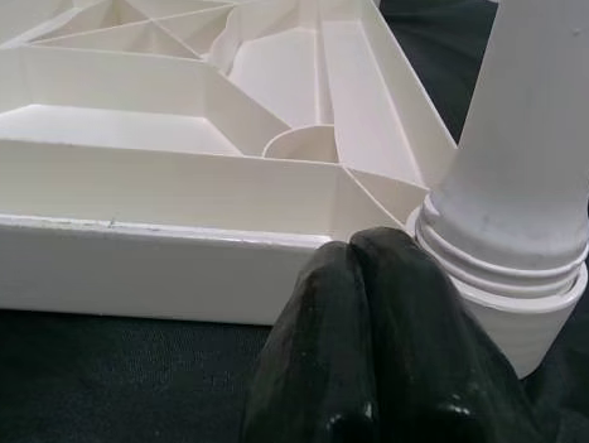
is the spot at pixel (579, 188) closer than 10 in to the camera
True or false?
Answer: True
What's the range from the camera to the spot at pixel (539, 110)?
Answer: 5 in
which of the spot at pixel (43, 351) and the spot at pixel (332, 202) does the camera see from farther away
Answer: The spot at pixel (332, 202)
Could you check if the spot at pixel (281, 133) is closer to the camera than 3.6 in? True or false?
Answer: False
How far apart are the spot at pixel (356, 354) and the spot at pixel (332, 202) in real space, point to point?
Answer: 5 in
Check: the spot at pixel (356, 354) nearer than 1.2 in to camera? True or false?
Answer: False
If I drew a straight line from the spot at pixel (43, 351) to the spot at pixel (539, 110), how long would it be?
Answer: 6 in
